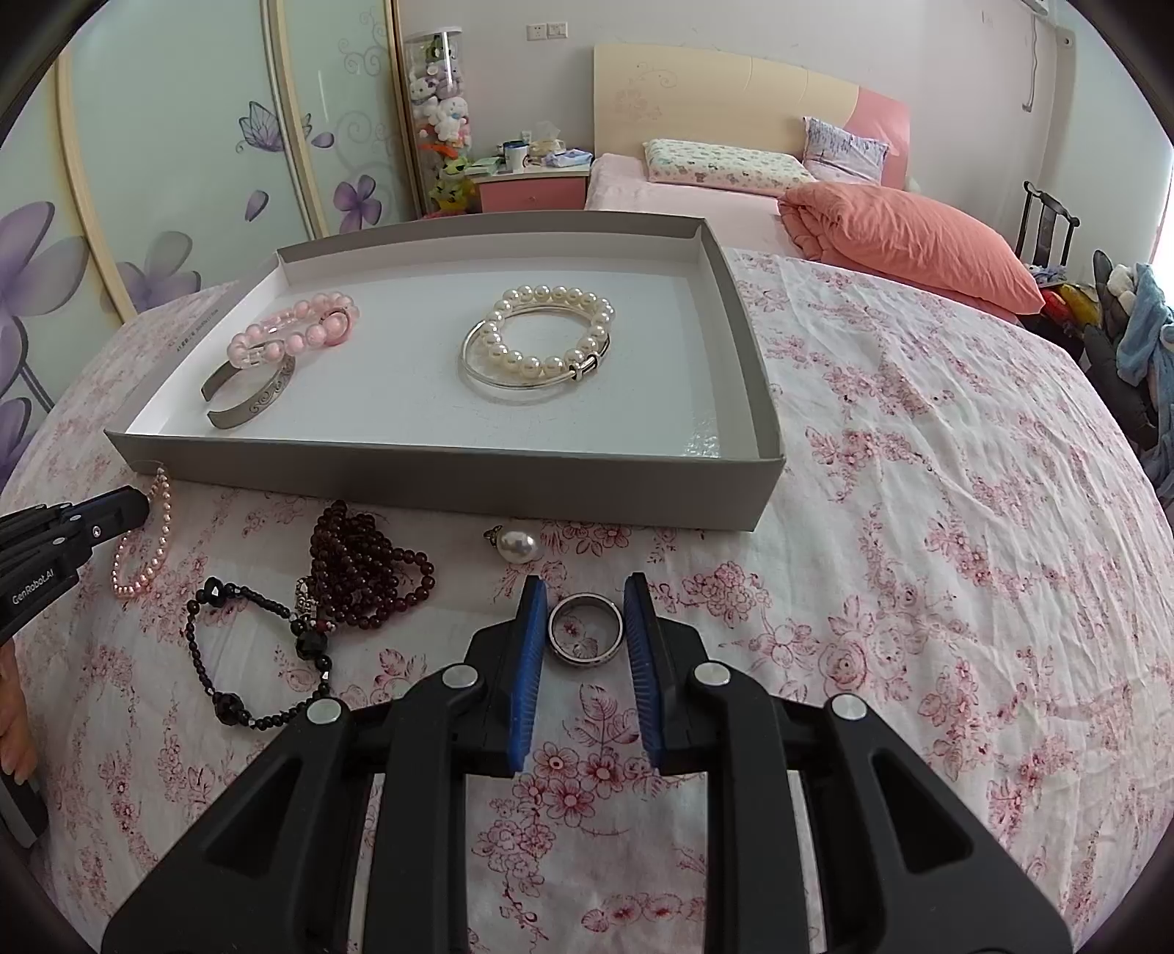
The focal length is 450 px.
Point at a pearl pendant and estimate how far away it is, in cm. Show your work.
Pixel: (515, 541)
Edge pixels: (502, 525), (532, 561)
Apparent span = √((532 - 502)² + (561 - 525)²) = 47 px
Physical span ≈ 1.4 cm
Depth = focal length · physical span / apparent span = 450 · 1.4 / 47 = 13.4 cm
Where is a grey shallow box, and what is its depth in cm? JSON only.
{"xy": [666, 439], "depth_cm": 16.9}
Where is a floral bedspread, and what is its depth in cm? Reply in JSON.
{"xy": [960, 555], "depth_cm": 13.1}
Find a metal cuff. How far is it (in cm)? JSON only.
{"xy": [226, 419], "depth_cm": 17.8}
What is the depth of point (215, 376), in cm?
20.0
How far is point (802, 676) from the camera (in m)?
0.111
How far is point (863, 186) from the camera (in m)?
0.870
